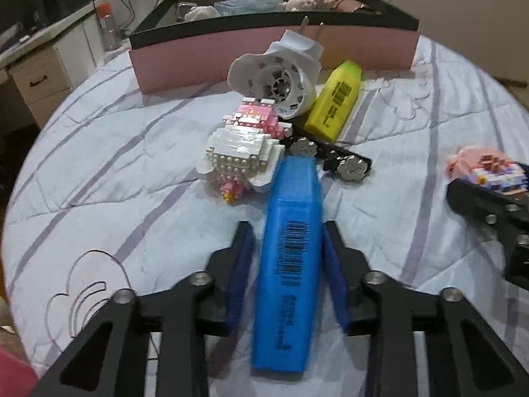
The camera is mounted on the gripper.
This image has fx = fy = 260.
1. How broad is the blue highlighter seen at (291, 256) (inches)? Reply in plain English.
The physical width of the blue highlighter seen at (291, 256) comes out to 0.9 in.
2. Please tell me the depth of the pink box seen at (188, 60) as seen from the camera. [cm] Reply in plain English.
Looking through the camera, the pink box seen at (188, 60) is about 20.1 cm away.
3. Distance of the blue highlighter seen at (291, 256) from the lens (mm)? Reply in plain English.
Looking through the camera, the blue highlighter seen at (291, 256) is about 98 mm away.
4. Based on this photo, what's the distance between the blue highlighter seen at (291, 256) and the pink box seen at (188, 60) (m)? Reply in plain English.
Straight-line distance, the blue highlighter seen at (291, 256) to the pink box seen at (188, 60): 0.181 m.
